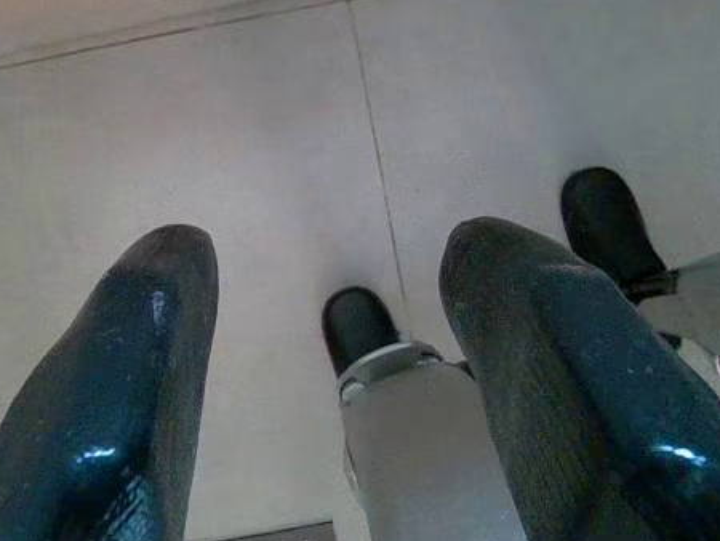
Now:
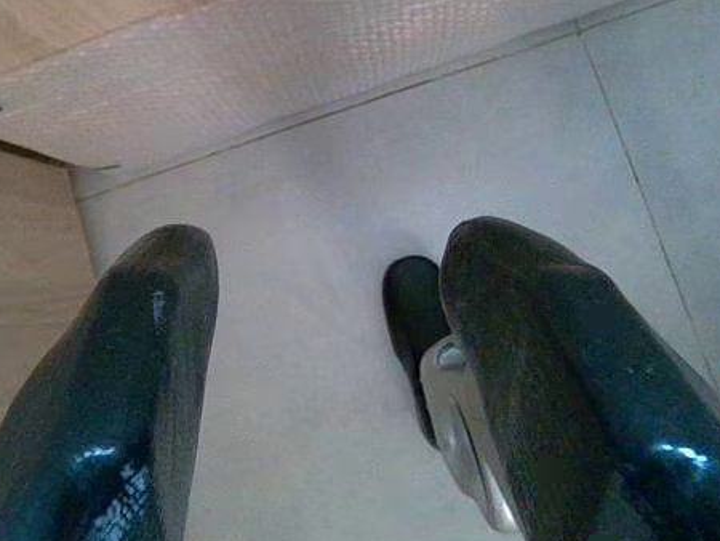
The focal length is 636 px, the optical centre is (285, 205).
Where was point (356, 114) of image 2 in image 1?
[114, 54]
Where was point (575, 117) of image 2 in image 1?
[329, 88]
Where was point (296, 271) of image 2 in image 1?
[34, 206]
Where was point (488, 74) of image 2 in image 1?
[252, 32]
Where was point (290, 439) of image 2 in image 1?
[8, 370]
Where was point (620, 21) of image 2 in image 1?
out of view
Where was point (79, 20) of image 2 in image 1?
out of view
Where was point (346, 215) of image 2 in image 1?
[90, 156]
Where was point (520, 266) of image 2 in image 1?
on the gripper
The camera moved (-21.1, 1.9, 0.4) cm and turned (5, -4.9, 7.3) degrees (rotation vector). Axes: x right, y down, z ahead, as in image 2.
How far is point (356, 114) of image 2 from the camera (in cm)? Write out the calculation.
Match in image 1: (114, 54)
Lens distortion: small
Without the rotation = (114, 54) rotated by (-5, 4.9, -7.3) degrees = (160, 132)
Shift in x = 160 − 356 = -196 px
Pixels from centre = 160 − 285 = -125 px
Depth = (focal length × move right − pixels from centre × move ahead) / shift = (636 × (-21.1) − (-125) × 0.4) / (-196) = (-13419.6 − (-50)) / (-196) = -13369.6 / (-196) = 68.2 cm
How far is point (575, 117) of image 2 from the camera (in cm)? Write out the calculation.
Match in image 1: (329, 88)
Lens distortion: small
Without the rotation = (329, 88) rotated by (-5, 4.9, -7.3) degrees = (371, 136)
Shift in x = 371 − 575 = -204 px
Pixels from centre = 371 − 285 = 86 px
Depth = (focal length × move right − pixels from centre × move ahead) / shift = (636 × (-21.1) − 86 × 0.4) / (-204) = (-13419.6 − 34.4) / (-204) = -13454 / (-204) = 66.0 cm
